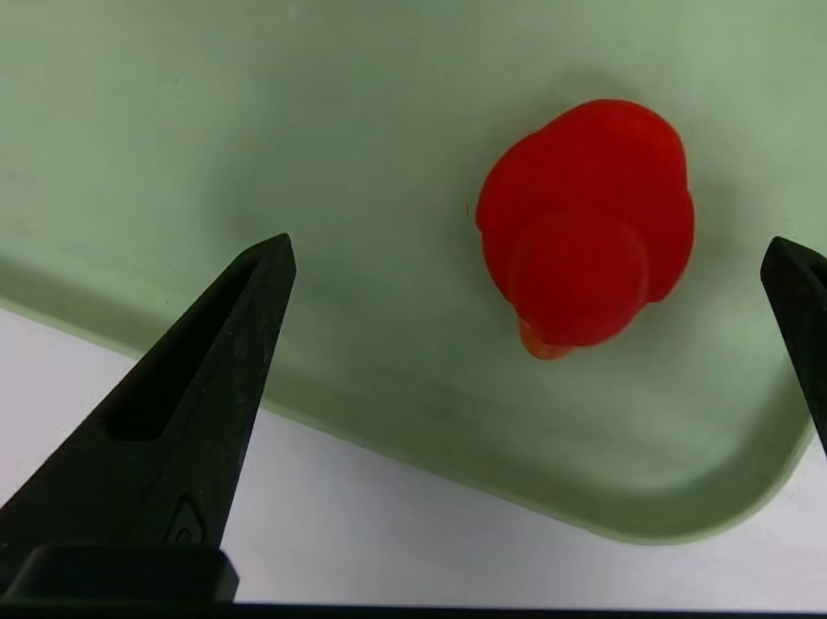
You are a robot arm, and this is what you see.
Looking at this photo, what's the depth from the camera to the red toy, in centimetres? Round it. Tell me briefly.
I'd estimate 11 centimetres.
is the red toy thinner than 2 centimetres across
no
